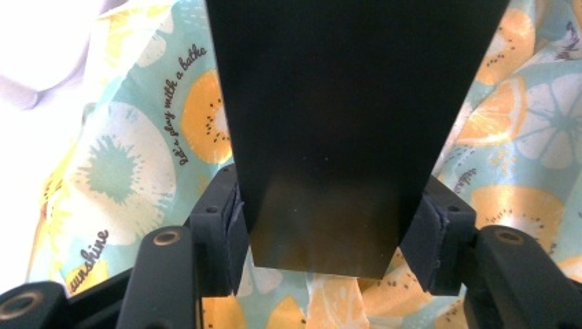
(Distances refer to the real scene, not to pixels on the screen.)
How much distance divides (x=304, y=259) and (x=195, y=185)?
0.060 meters

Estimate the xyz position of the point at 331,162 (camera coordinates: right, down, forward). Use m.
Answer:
(0.009, -0.001, 0.070)

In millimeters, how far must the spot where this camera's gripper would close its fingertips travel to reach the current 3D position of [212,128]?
57

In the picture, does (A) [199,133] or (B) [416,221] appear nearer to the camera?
(B) [416,221]

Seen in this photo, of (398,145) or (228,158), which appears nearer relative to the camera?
(398,145)

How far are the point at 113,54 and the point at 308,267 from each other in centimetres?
13.2

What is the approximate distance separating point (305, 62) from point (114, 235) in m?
0.087

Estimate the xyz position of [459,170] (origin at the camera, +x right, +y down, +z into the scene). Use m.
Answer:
(0.087, 0.003, 0.154)

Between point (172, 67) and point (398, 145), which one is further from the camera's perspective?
point (172, 67)

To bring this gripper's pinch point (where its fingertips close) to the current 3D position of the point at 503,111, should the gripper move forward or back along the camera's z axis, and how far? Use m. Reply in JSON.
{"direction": "forward", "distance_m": 0.045}

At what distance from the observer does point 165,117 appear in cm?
11.7

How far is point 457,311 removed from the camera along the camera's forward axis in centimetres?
11.1

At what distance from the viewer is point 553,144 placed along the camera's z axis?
0.136m

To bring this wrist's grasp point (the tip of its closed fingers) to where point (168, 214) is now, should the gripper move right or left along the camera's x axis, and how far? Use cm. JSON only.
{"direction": "left", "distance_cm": 5.9}

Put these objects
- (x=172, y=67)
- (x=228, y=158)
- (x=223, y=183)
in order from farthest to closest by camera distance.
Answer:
(x=228, y=158) → (x=172, y=67) → (x=223, y=183)

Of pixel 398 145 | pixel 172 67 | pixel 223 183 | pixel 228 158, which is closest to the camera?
pixel 398 145

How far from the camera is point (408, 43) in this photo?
0.050m

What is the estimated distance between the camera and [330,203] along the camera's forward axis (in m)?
0.080

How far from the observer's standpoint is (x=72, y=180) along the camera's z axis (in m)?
0.094

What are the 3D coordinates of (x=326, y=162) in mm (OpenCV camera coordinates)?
(8, -1, 70)

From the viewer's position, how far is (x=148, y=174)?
112mm

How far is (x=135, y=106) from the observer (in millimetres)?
107

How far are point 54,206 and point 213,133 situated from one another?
6.6cm

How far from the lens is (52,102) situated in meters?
0.160

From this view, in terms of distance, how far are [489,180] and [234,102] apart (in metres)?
0.142

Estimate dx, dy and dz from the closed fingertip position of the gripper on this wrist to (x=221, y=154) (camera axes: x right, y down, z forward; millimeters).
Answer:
(-42, -12, 26)
